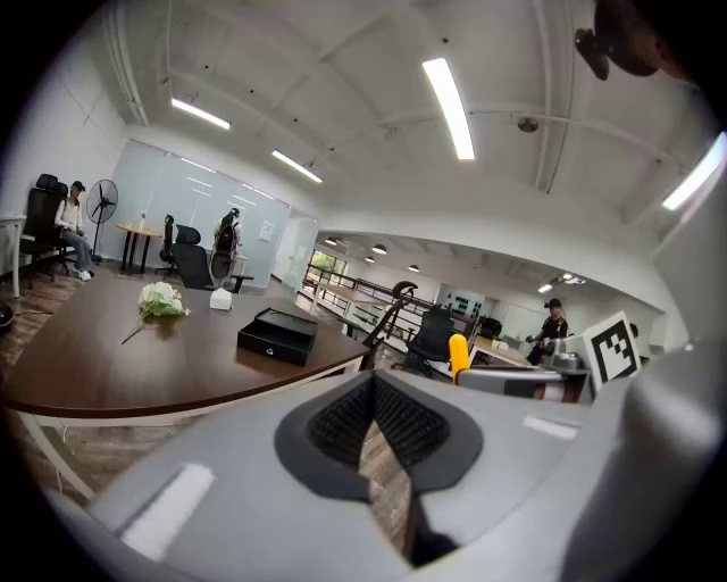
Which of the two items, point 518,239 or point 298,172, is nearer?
point 518,239

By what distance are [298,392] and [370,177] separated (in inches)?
190.48

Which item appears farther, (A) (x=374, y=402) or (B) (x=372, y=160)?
(B) (x=372, y=160)

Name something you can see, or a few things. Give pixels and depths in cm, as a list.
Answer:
- box (275, 337): 59.9 cm

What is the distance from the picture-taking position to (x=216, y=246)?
87.07 inches

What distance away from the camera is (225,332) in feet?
1.635

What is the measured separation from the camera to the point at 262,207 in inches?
141.34

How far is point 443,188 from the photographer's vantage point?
2.752m

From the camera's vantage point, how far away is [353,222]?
13.285ft

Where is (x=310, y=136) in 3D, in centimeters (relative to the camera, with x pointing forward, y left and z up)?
(282.9, 118.0, 325.8)

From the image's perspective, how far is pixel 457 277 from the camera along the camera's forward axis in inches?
167.88

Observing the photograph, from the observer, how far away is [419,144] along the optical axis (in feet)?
8.120

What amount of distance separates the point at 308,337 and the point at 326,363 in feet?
0.390

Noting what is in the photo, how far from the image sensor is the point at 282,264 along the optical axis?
16.969 feet

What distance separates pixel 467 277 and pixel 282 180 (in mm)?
5493

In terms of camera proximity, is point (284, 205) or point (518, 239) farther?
point (284, 205)

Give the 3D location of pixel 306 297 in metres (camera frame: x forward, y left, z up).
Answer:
(4.864, 1.763, -0.238)

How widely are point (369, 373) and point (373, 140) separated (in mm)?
3931
